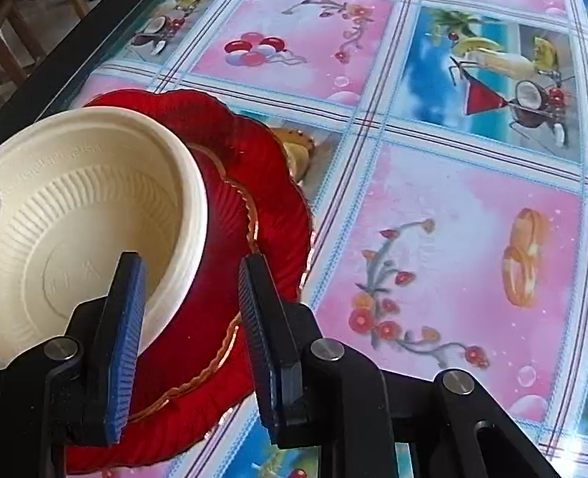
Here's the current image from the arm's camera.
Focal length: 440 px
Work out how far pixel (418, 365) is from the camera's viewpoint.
Roughly 0.193 m.

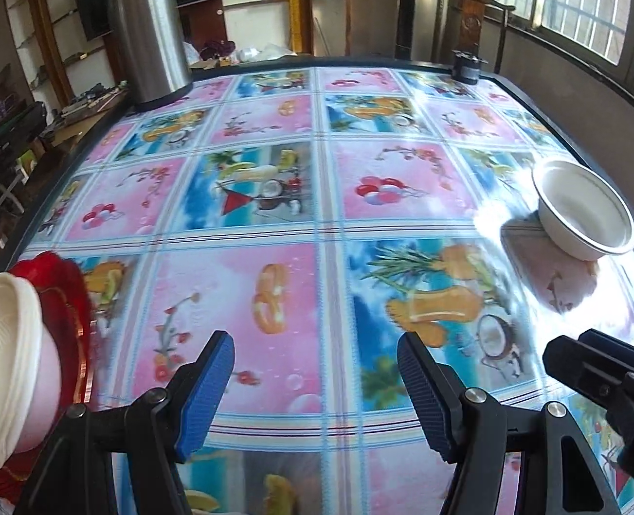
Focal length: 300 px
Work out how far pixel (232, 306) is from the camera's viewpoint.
Roughly 0.196 m.

